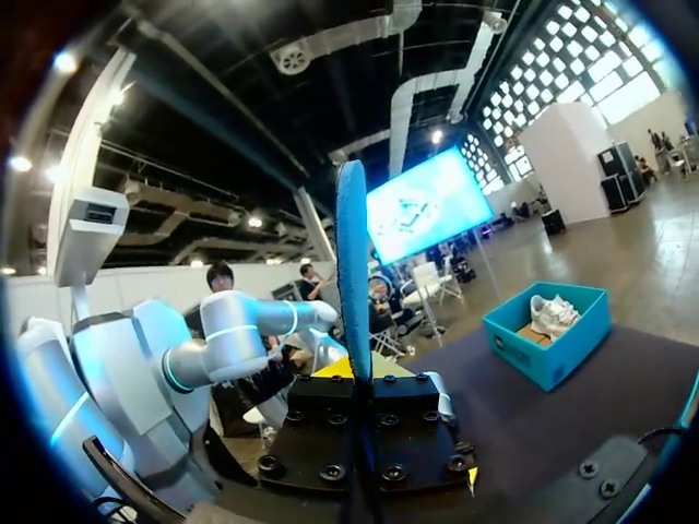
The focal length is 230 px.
[request] ok so pixel column 199, row 245 and pixel column 310, row 276, which one is further away from the camera in this shot
[reply] pixel column 199, row 245
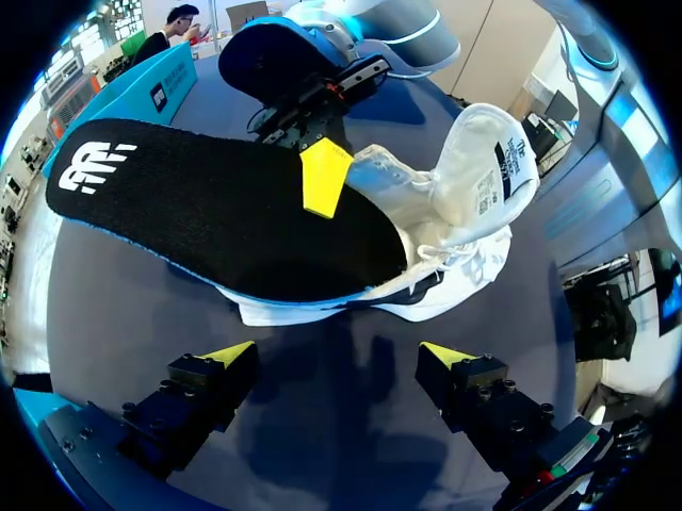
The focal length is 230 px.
[request] ok so pixel column 253, row 99 and pixel column 263, row 148, which one is further away from the camera in this shot
[reply] pixel column 253, row 99
